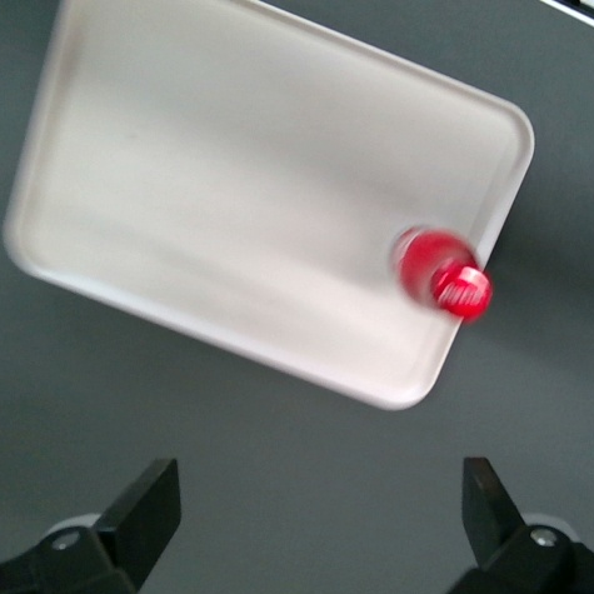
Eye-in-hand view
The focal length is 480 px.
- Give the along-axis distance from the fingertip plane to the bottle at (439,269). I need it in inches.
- 5.7 inches
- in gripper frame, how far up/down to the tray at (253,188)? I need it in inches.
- 4.5 inches up
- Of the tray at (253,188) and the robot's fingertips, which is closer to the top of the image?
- the tray at (253,188)
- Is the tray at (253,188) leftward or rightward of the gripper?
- left
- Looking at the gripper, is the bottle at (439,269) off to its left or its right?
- right
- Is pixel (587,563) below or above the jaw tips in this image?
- below
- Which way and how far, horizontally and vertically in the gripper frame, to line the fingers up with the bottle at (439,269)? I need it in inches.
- 2.6 inches to the right, 2.1 inches up
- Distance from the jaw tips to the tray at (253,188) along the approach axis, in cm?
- 24.9 centimetres
